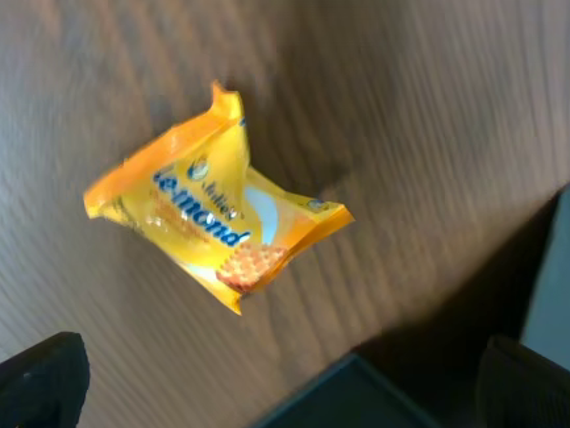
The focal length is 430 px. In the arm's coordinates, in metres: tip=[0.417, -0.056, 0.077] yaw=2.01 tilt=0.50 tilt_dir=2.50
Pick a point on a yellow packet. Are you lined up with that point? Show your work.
Yellow packet: pixel (187, 192)
Going straight down, the gripper lands at: (199, 264)
Gap right in the image ≈ -0.004 m
Gap up in the image ≈ 0.026 m
Image right, in the arm's axes = (cos(yaw), sin(yaw)) = (cos(2.01), sin(2.01)) = (-0.425, 0.905)
Image up, in the arm's axes = (-sin(yaw), cos(yaw)) = (-0.905, -0.425)
Move = gap right × image right + gap up × image up = -0.004 × (-0.425, 0.905) + 0.026 × (-0.905, -0.425) = (-0.022, -0.015) m
Goal = tip + move = (0.417, -0.056) + (-0.022, -0.015) = (0.395, -0.071) m
Distance to move = √((-0.022)² + (-0.015)²) = 0.027 m
Lined up (within 0.02 m)? 0.027 ≥ 0.02, so no
